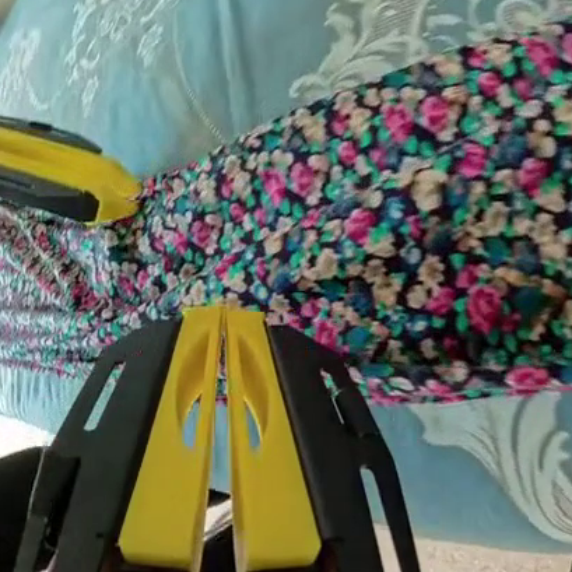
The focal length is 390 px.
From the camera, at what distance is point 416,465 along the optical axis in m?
0.171

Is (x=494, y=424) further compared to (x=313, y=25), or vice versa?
(x=313, y=25)

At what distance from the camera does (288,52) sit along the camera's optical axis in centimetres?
24.2

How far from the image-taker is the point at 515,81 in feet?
0.527

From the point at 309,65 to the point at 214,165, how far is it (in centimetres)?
9.1

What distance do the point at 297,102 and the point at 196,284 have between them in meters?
0.131

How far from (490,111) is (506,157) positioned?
25 mm

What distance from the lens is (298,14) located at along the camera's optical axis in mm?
243

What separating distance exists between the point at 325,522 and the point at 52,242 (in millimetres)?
418

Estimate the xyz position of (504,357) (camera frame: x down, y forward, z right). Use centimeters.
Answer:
(2.8, 15.5, 9.4)

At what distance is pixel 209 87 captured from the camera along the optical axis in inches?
10.99

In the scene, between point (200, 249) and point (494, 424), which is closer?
point (494, 424)

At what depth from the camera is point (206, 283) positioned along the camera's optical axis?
24.1 cm

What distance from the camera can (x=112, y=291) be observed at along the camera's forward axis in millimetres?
312

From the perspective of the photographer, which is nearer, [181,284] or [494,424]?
[494,424]

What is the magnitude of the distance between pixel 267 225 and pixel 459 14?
169 mm

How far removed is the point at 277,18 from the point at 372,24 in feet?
0.246

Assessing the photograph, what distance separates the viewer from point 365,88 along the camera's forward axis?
20.6 centimetres

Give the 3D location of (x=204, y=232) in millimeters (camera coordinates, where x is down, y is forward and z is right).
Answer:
(-36, 256, -53)

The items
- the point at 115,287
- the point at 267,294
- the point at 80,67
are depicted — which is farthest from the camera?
the point at 80,67

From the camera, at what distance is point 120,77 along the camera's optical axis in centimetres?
35.7

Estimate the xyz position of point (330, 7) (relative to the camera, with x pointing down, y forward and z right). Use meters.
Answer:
(-0.187, 0.232, 0.036)

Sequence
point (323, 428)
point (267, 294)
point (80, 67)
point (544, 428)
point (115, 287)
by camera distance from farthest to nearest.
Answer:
point (80, 67) → point (115, 287) → point (267, 294) → point (544, 428) → point (323, 428)
